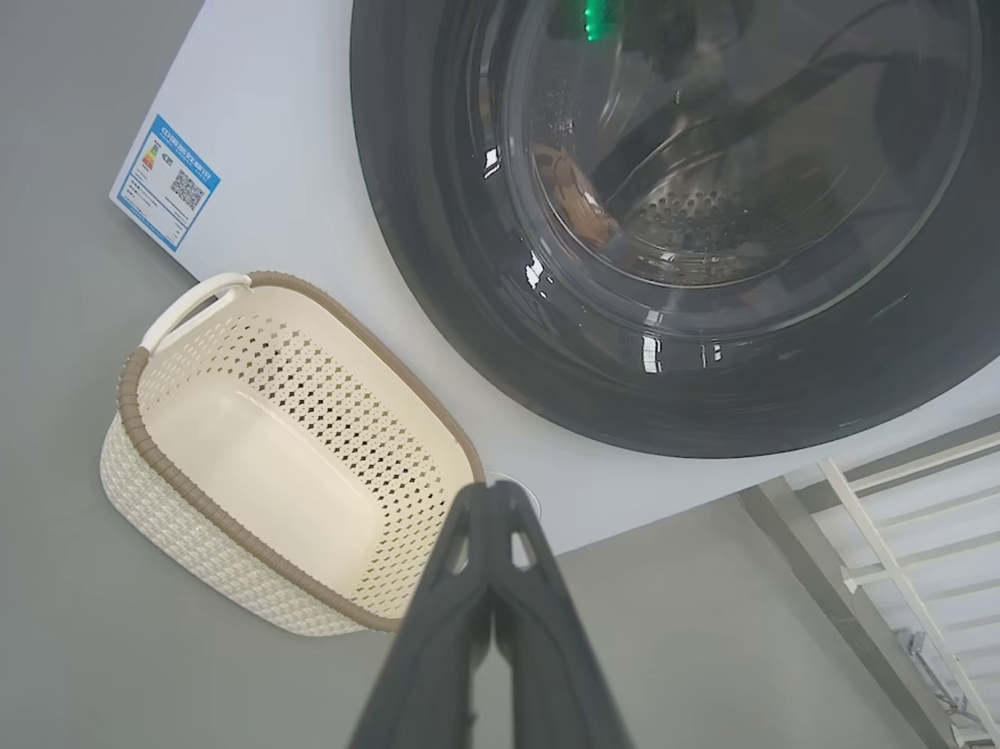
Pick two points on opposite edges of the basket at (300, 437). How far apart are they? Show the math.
Physical span ≈ 23.4 cm
Opposite edges: (202, 579), (372, 335)
Apparent span = √((372 − 202)² + (579 − 335)²) = 297 px
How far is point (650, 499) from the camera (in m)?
0.551
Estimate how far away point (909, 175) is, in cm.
33.8
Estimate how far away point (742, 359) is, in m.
0.417
